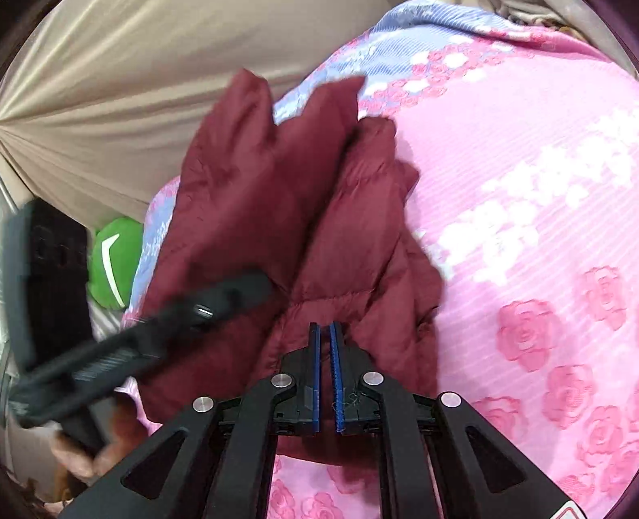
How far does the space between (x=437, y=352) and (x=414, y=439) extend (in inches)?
3.26

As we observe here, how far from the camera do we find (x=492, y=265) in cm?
12.5

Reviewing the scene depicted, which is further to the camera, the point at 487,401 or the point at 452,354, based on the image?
the point at 452,354

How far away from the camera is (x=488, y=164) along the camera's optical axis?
0.505 feet

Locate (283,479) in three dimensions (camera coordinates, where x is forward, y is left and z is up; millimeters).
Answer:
(140, 28, -168)

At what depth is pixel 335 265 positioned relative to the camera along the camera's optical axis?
145 mm

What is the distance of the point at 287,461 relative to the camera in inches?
5.72

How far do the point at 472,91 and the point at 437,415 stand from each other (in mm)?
317

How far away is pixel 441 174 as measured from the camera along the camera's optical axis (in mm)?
178

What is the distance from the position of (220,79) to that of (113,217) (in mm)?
688

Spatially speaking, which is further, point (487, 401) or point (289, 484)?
point (289, 484)

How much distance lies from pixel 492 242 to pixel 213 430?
0.168 m

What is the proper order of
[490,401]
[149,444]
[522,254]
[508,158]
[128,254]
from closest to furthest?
[149,444]
[490,401]
[522,254]
[508,158]
[128,254]

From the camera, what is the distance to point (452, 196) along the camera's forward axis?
16.3 centimetres

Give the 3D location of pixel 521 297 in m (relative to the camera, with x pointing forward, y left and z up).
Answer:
(0.106, -0.111, -0.019)

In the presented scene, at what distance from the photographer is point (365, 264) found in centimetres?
14.1

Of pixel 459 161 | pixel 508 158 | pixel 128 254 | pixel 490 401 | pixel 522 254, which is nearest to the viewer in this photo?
pixel 490 401

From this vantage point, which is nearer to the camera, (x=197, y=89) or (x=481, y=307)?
(x=481, y=307)

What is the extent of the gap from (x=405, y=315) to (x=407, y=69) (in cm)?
38.0

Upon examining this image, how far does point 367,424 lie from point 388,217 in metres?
0.111

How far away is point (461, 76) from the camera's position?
0.227 metres

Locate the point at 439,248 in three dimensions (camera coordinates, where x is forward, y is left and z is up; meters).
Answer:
(0.153, -0.078, 0.008)

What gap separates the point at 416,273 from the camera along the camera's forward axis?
14.2cm
